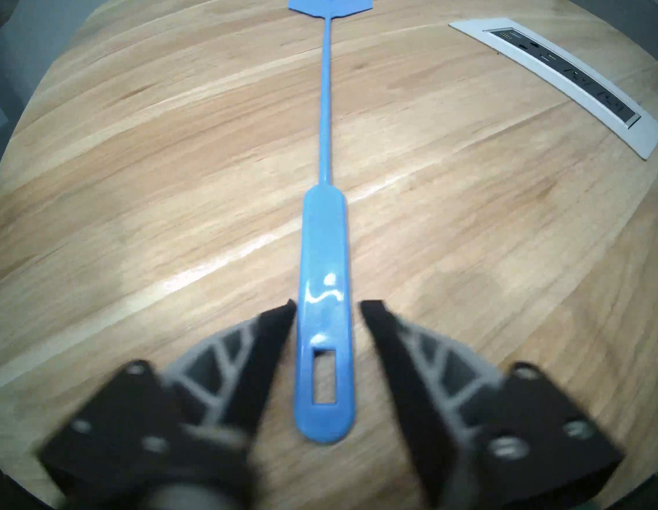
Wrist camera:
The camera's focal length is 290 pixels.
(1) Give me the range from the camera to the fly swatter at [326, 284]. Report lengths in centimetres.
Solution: 11.6 cm
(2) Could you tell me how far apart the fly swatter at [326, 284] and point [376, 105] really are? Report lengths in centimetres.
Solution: 14.4 cm
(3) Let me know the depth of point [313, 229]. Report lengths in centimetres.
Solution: 13.2 cm
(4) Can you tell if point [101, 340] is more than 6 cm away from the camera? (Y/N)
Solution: Y
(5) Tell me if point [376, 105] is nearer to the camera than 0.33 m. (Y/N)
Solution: Y
